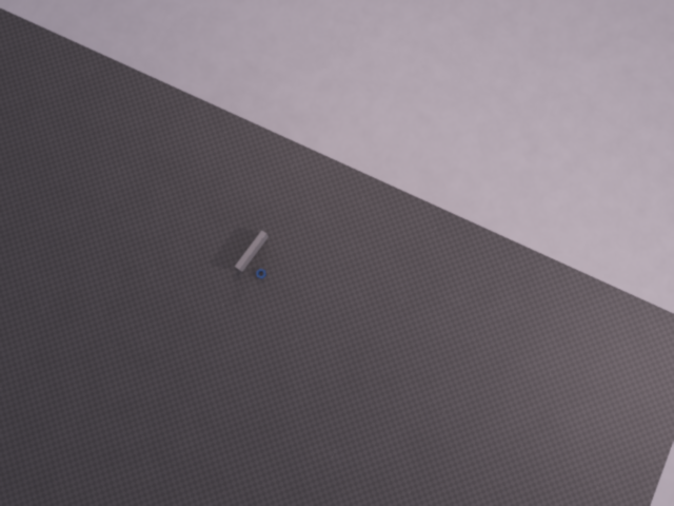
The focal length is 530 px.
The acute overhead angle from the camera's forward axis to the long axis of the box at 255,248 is 35°.
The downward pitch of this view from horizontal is 81°.
